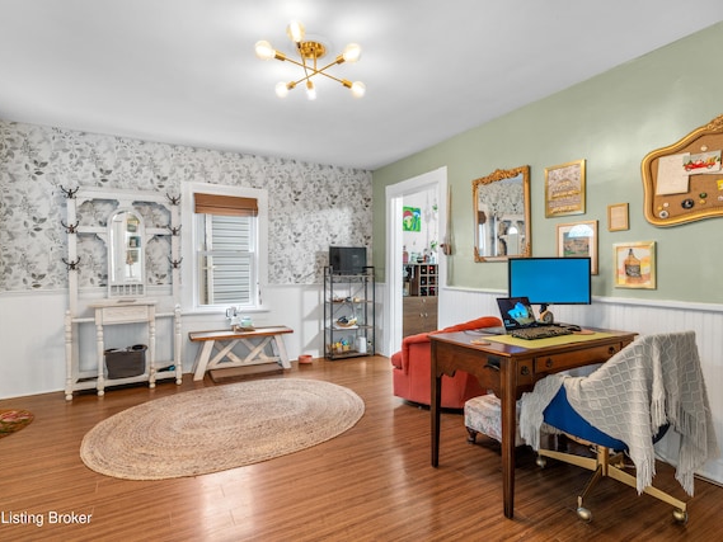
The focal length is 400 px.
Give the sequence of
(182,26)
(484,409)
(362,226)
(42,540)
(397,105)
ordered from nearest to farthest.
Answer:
(42,540) < (182,26) < (484,409) < (397,105) < (362,226)

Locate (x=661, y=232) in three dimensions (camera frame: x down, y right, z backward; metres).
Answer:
(-0.25, 1.93, -2.63)

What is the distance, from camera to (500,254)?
379cm

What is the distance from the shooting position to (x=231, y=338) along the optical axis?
4.50m

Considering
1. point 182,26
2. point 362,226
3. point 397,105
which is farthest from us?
point 362,226

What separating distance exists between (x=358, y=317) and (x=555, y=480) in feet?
12.0

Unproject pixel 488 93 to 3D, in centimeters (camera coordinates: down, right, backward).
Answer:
(-143, 102, -326)

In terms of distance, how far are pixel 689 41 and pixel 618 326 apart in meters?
1.83

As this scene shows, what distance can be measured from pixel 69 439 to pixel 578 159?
14.1ft

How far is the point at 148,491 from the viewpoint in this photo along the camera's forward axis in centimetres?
224

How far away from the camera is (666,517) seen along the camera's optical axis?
203 centimetres

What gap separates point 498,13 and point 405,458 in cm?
270

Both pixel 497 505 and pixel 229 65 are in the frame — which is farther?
pixel 229 65

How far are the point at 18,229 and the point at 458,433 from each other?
442 centimetres

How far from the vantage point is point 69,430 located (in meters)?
3.04

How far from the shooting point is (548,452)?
246 centimetres

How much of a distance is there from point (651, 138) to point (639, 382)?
1766 mm

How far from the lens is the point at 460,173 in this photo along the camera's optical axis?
4227mm

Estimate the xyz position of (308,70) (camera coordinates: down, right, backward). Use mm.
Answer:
(-1439, -384, -2896)

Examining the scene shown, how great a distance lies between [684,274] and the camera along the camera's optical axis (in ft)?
8.25

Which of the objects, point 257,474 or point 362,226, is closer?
point 257,474

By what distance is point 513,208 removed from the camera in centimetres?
363
